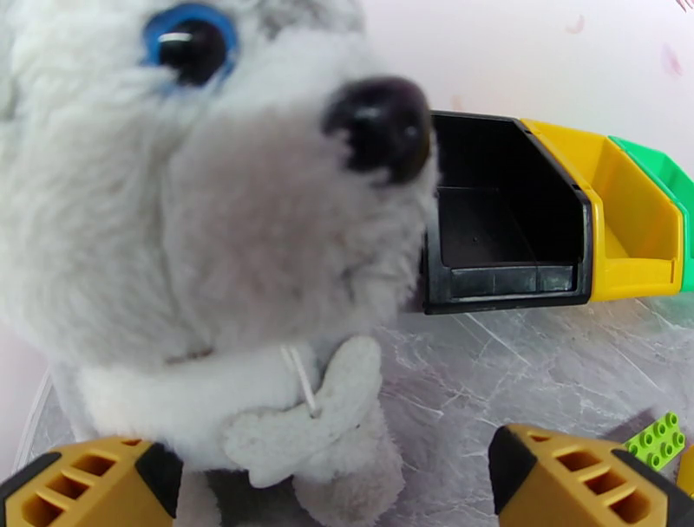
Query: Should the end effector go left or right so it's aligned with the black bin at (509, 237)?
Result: right
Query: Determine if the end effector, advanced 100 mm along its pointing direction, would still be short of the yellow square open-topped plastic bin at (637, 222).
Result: yes
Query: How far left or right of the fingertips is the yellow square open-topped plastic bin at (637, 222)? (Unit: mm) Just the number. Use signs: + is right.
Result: 280
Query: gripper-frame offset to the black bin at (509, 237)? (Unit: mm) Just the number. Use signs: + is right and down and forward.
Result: 146, 21, 208
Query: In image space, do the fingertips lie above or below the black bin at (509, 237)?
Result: below
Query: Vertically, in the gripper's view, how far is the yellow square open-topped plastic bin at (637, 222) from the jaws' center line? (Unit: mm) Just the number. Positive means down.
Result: -12
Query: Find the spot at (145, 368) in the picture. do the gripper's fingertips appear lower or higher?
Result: lower
